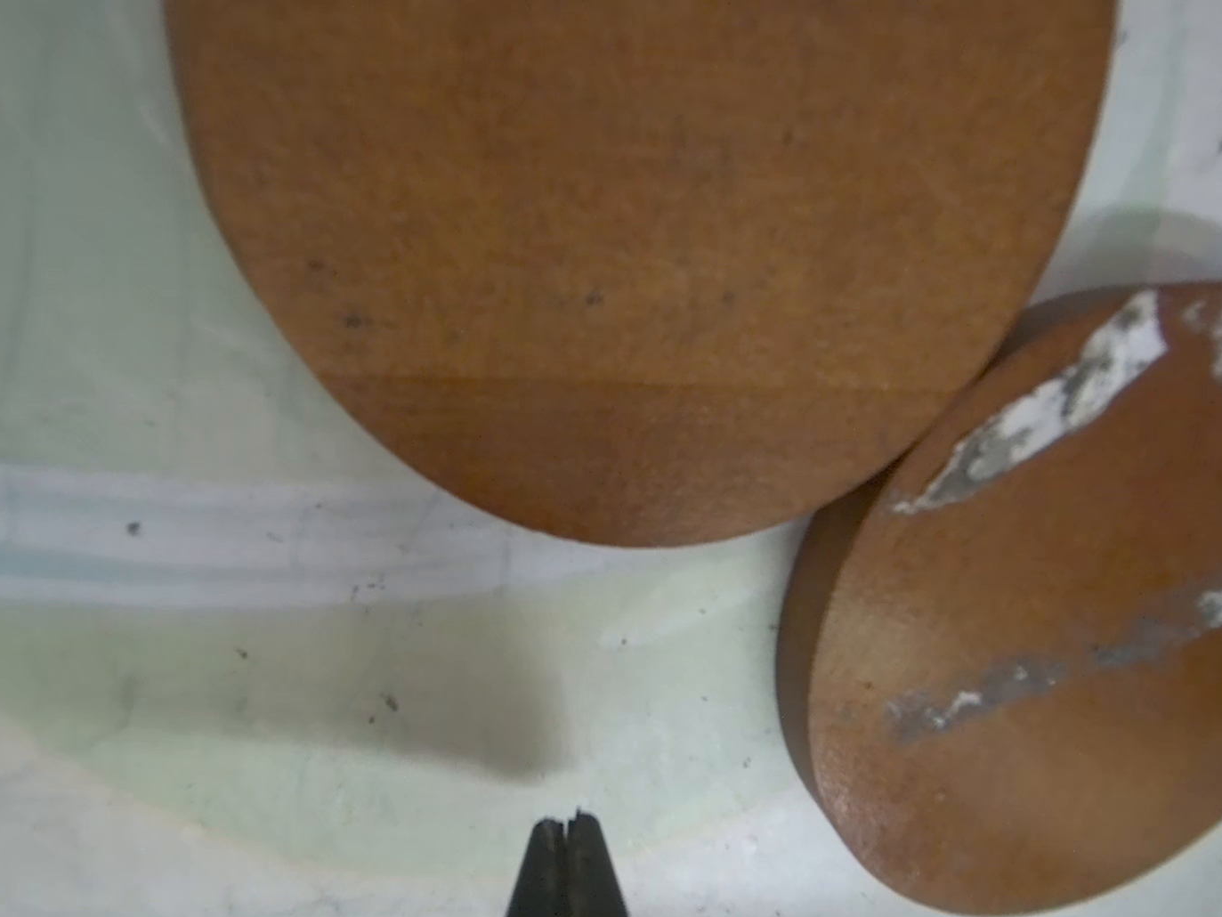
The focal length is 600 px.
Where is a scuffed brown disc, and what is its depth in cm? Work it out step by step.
Position in the image: (645, 250)
Opposite edges: (246, 272), (1038, 272)
Size in pixels = 1038 - 246 = 792 px
Actual size ≈ 10.2 cm
Distance from the camera = focal length · actual size / size in pixels = 600 · 10.2 / 792 = 7.7 cm
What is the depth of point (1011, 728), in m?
0.104
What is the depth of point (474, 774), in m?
0.103
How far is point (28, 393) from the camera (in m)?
0.078
